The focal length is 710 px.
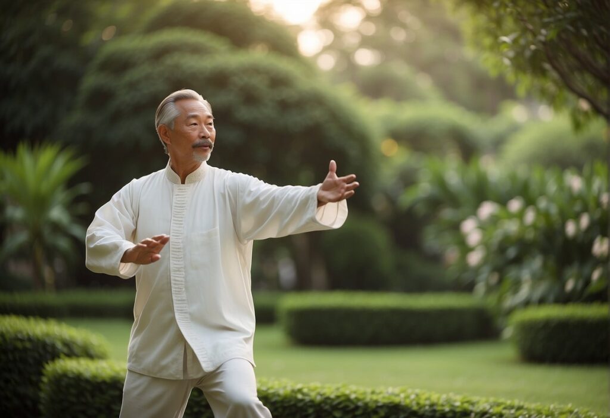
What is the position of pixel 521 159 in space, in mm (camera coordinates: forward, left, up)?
(16594, -5093, 1156)

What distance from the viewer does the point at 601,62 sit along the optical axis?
491 cm

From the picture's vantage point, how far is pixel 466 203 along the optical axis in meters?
10.8

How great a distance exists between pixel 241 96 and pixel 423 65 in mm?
19839

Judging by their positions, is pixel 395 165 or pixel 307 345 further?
pixel 395 165

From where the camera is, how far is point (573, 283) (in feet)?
26.2

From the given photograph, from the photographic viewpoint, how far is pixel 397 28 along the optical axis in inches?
1133

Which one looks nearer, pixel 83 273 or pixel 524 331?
pixel 524 331

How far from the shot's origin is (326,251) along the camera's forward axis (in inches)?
603

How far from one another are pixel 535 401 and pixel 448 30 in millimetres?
26500

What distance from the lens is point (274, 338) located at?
36.0 feet

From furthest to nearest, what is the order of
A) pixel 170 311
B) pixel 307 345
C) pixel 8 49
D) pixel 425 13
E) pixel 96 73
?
1. pixel 425 13
2. pixel 96 73
3. pixel 307 345
4. pixel 8 49
5. pixel 170 311

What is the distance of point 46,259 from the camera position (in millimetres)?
11500

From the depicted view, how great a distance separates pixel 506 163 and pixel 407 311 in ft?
23.9

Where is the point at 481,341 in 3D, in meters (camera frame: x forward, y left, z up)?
(10.97, -2.75, -2.06)

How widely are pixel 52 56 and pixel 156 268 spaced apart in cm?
1043

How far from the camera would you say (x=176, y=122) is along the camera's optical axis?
10.5ft

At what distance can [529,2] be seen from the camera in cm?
446

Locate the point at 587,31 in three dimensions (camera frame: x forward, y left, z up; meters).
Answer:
(4.29, -1.72, 1.08)

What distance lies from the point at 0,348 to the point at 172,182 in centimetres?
230

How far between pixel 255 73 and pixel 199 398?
9.32 metres

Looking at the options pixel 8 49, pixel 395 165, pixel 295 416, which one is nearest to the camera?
pixel 295 416

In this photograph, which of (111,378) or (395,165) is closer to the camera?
(111,378)
